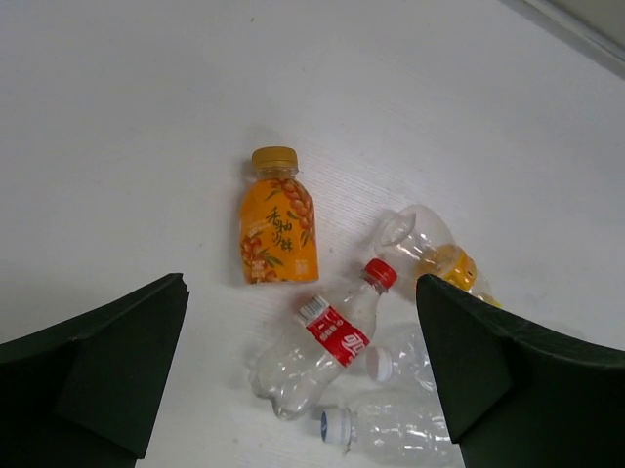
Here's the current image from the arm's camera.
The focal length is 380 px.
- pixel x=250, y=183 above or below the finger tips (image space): above
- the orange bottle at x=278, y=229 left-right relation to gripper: left
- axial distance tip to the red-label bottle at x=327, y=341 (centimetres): 5
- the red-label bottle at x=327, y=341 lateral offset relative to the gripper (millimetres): 16 right
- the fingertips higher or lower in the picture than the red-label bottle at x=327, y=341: higher
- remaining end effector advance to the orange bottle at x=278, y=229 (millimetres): 116
